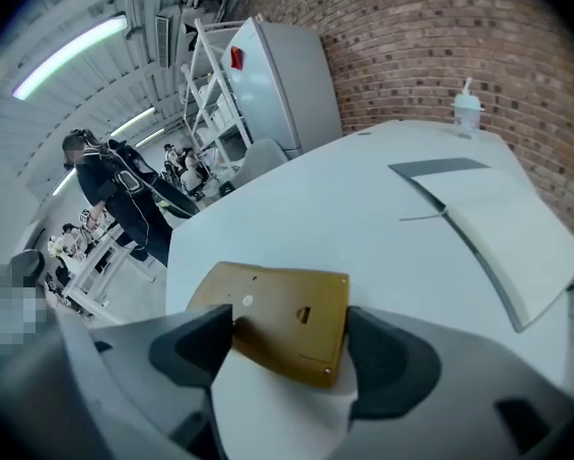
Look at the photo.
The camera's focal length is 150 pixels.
(1) Please report the distance between the lens and the table seen at 370,210. Answer in mm. Roughly is fine. Tell me briefly.
Solution: 199 mm from the camera.
(2) depth from camera for pixel 369,205
Answer in mm. Roughly is fine. Tell me briefly.
Solution: Looks like 207 mm.
(3) Could you tell me how far apart pixel 389,112 and the table seen at 370,210 really are (mm)? Roughly is fine. Tell me briefly.
Solution: Roughly 1175 mm.
